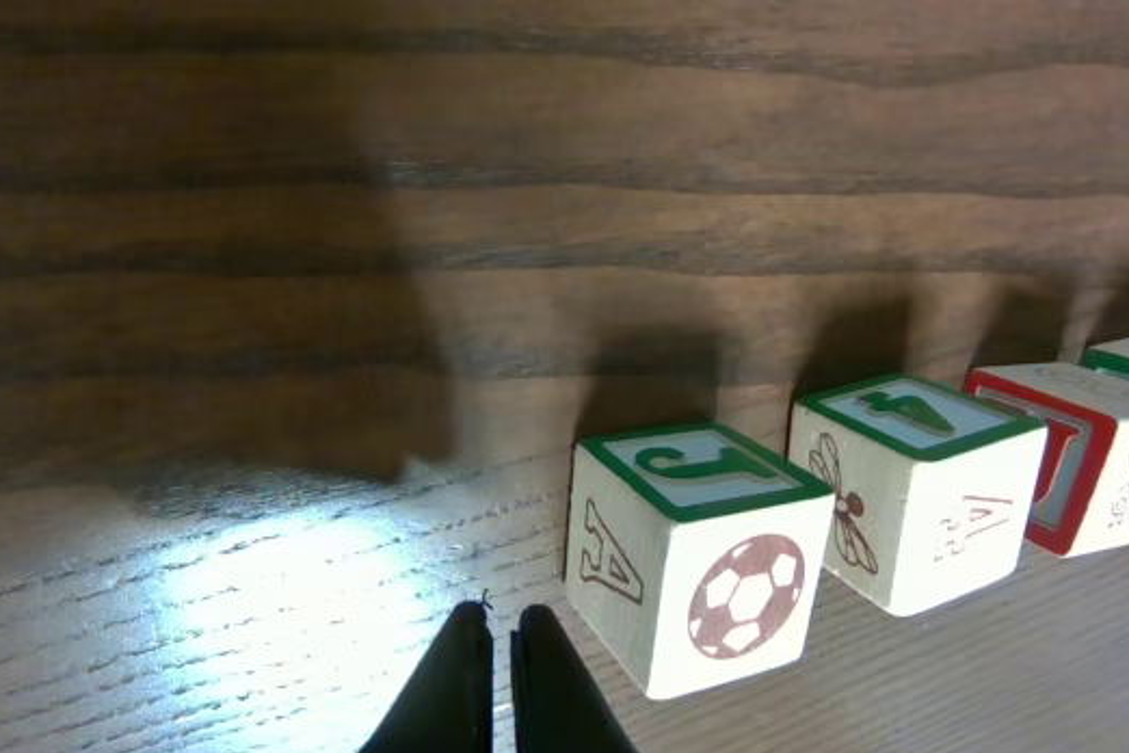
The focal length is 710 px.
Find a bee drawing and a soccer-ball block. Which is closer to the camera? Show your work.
Bee drawing: pixel (851, 544), depth ≈ 12.4 cm
Soccer-ball block: pixel (697, 511), depth ≈ 9.6 cm
Comparison: 9.6 < 12.4
Closer: soccer-ball block
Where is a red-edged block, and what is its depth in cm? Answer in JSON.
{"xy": [1114, 466], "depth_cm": 12.7}
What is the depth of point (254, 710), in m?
0.113
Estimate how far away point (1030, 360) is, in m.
0.157
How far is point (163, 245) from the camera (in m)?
0.086
